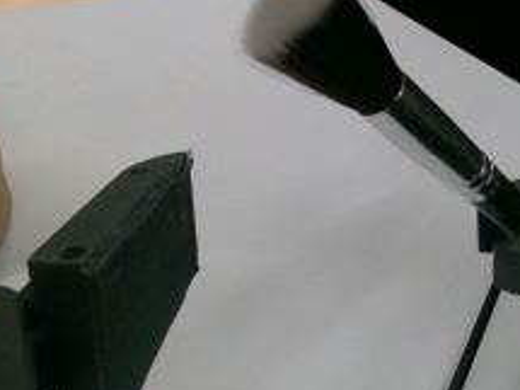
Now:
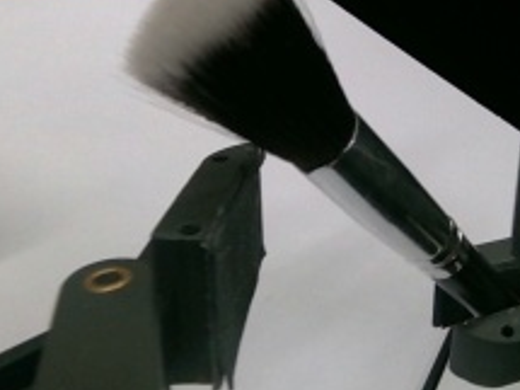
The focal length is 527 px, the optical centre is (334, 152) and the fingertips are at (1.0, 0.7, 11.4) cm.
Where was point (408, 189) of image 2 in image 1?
[448, 128]
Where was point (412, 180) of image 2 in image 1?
[450, 122]
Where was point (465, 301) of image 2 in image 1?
[502, 224]
